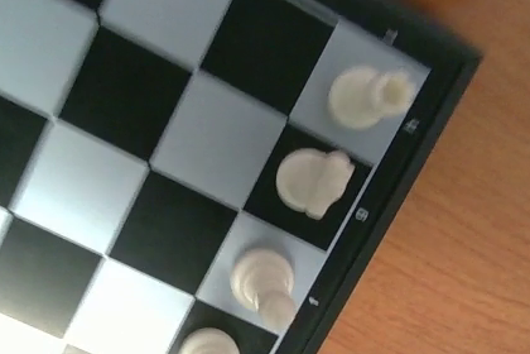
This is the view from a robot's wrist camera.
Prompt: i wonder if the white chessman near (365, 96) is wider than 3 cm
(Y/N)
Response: N

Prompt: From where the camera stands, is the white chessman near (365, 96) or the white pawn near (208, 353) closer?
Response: the white chessman

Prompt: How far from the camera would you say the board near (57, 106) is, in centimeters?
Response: 14.6 cm

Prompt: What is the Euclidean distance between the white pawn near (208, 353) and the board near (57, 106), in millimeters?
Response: 87 mm

